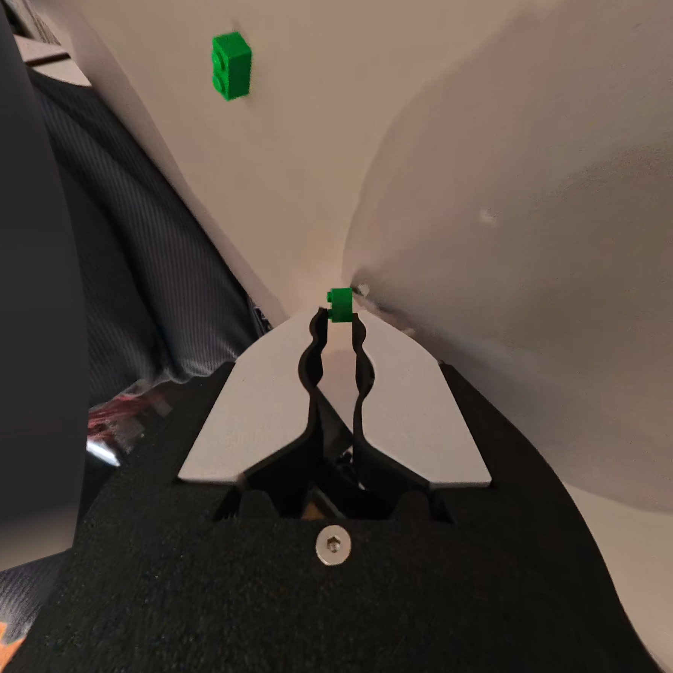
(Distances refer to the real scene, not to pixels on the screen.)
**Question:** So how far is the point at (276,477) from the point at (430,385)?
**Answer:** I'd say 4.8 centimeters.

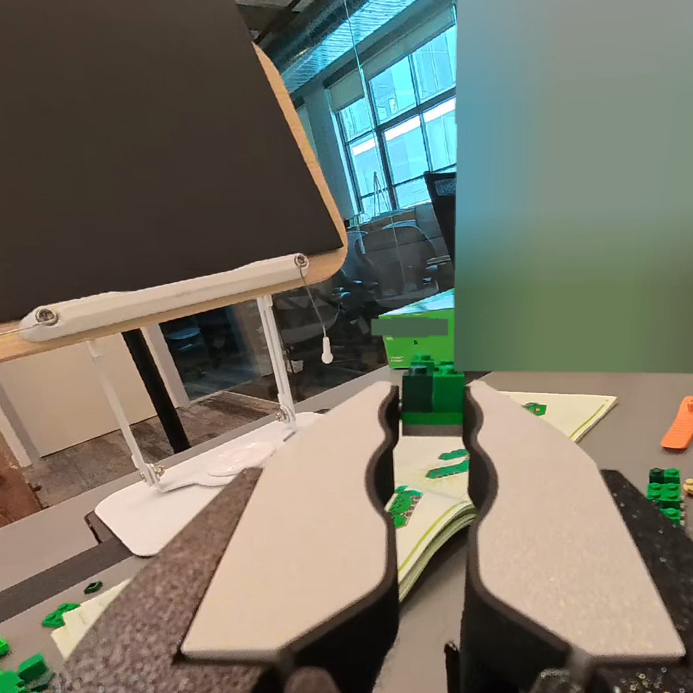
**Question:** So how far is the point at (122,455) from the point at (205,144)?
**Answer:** I'd say 297.3 centimeters.

